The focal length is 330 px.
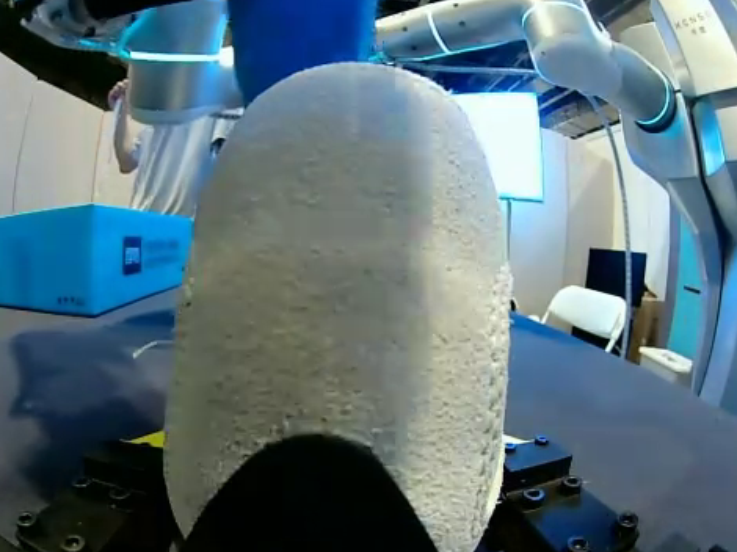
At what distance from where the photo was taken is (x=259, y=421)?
46 millimetres

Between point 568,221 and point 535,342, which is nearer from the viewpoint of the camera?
point 535,342

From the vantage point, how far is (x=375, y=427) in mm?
46

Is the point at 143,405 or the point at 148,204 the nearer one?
the point at 143,405

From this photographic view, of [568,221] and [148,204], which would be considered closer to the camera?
[148,204]

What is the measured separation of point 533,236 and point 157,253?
2.38m

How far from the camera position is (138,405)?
5.89 inches

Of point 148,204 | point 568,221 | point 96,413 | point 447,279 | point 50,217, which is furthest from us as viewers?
point 568,221

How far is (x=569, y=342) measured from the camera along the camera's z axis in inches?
14.73

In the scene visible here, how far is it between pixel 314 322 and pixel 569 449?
178 millimetres

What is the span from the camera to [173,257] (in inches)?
21.65

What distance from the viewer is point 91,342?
226 millimetres

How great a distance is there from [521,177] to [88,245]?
1.85 m

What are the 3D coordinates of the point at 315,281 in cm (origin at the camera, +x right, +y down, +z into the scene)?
(-0.8, 0.1, 5.2)

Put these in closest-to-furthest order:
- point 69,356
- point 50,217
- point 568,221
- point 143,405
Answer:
point 143,405 < point 69,356 < point 50,217 < point 568,221

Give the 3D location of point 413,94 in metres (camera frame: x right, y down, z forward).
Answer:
(0.011, -0.040, 0.066)

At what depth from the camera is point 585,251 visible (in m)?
2.25

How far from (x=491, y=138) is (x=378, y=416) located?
1952 mm

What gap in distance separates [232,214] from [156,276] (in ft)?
1.76

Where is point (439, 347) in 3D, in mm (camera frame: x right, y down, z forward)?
(11, 11, 51)

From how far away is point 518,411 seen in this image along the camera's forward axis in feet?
0.63

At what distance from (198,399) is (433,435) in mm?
39

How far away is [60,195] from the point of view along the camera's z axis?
1.41 metres
